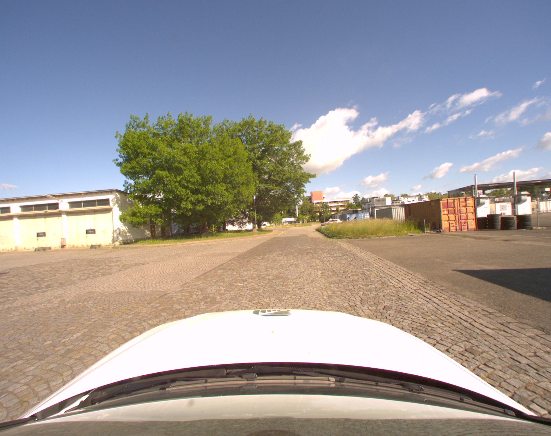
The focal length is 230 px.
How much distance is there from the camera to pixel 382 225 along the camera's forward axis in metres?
18.5

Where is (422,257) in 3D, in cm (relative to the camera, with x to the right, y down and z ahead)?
(518, 136, 828)

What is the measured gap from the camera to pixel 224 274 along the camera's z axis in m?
6.95

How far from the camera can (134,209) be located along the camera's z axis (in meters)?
25.2

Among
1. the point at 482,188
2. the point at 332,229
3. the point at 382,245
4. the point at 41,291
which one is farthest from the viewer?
the point at 482,188

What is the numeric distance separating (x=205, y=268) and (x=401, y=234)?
1529 cm

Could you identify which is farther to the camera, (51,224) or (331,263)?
(51,224)

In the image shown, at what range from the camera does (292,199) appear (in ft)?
120

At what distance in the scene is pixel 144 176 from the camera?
24.5 metres

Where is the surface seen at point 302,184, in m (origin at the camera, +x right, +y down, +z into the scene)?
(3.98, -4.89, 34.55)

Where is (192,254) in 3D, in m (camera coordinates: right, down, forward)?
(-4.67, 2.03, 12.77)

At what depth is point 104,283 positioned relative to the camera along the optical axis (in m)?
6.55

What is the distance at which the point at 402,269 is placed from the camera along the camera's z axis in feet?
22.1

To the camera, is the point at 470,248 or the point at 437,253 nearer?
the point at 437,253

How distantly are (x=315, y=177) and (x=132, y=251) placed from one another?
2456 centimetres

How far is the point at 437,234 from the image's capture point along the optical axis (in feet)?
52.8

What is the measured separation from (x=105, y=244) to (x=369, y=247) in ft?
81.5

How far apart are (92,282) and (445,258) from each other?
1137 centimetres

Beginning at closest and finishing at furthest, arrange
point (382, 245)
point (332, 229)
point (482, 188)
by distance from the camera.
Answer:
point (382, 245) < point (332, 229) < point (482, 188)

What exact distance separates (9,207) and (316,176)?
36299 mm

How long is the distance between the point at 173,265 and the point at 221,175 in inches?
512

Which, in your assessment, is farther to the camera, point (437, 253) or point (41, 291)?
point (437, 253)

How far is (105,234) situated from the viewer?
903 inches
